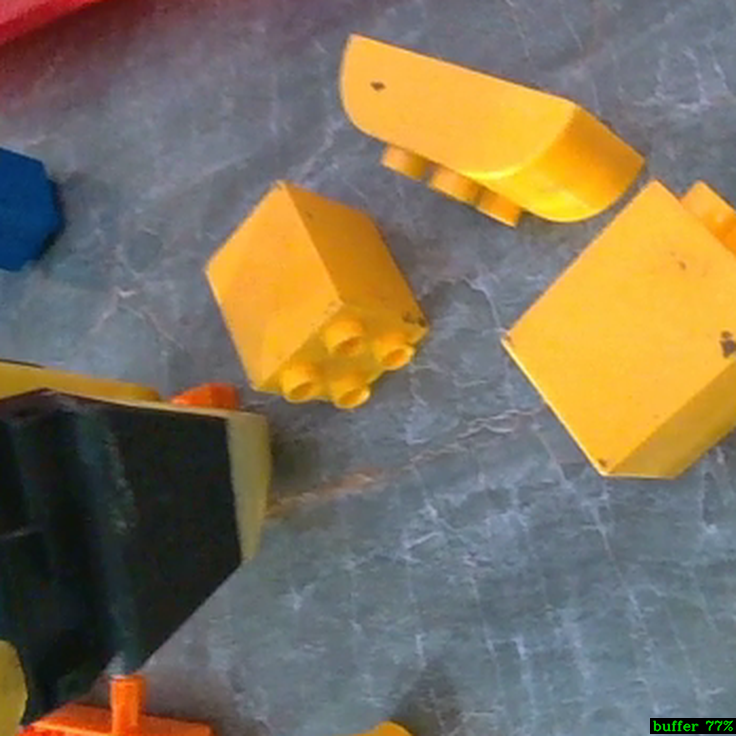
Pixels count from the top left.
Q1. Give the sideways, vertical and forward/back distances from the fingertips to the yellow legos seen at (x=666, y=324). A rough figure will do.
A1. From the current fingertip position, the yellow legos seen at (x=666, y=324) is reached by moving 0.04m to the right, 0.02m up and 0.05m forward.

